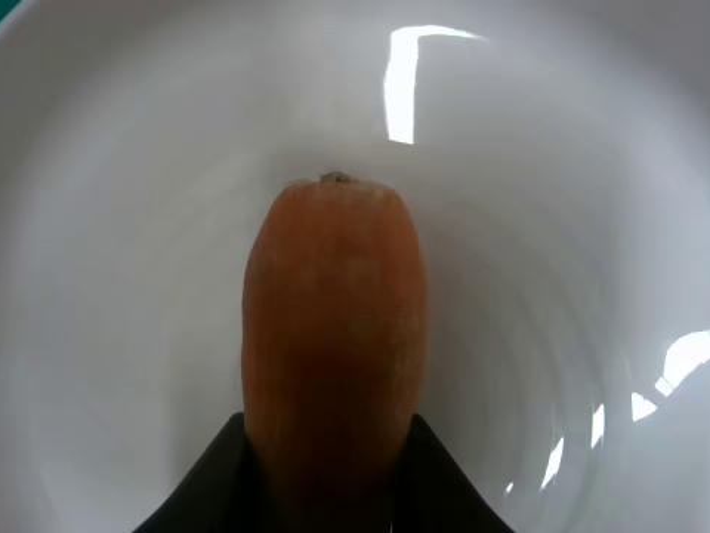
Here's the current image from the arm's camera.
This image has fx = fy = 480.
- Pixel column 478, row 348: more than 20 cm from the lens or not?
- No
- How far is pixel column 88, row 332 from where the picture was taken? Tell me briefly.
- Roughly 10.1 cm from the viewpoint.
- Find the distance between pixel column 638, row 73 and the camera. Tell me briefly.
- Depth: 8.0 cm.
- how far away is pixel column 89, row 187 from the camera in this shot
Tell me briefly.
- Somewhere near 9.3 cm.
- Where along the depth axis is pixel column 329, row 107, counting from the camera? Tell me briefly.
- 8.9 cm or so.
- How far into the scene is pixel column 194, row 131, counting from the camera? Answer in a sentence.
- I'd estimate 9.2 cm.
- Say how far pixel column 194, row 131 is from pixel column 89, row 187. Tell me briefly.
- Estimated: 2.5 cm.
